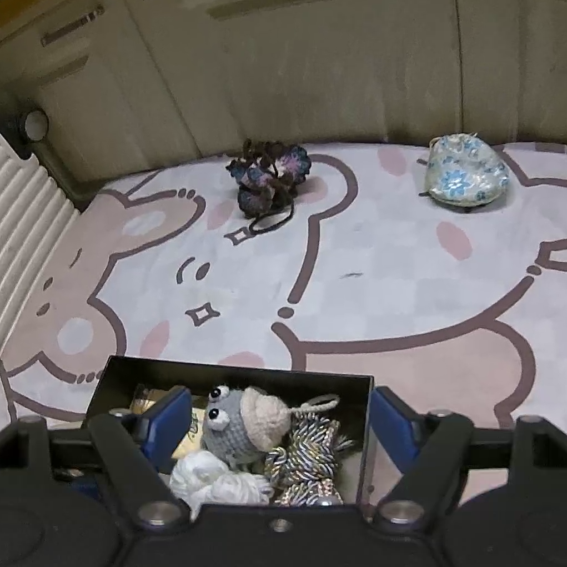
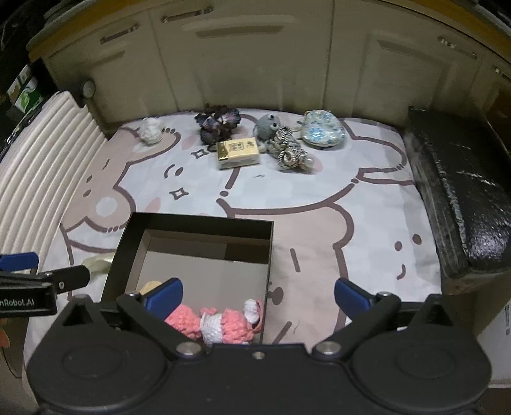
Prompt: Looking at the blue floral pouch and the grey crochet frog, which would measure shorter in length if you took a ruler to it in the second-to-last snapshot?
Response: The grey crochet frog.

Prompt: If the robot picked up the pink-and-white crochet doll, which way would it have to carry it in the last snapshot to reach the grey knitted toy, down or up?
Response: Up.

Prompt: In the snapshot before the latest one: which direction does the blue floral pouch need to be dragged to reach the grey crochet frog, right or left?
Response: Left.

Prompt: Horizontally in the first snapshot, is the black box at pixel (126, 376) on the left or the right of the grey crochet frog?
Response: Left.

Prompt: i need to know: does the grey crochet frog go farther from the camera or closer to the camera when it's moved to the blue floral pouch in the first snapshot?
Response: Farther.

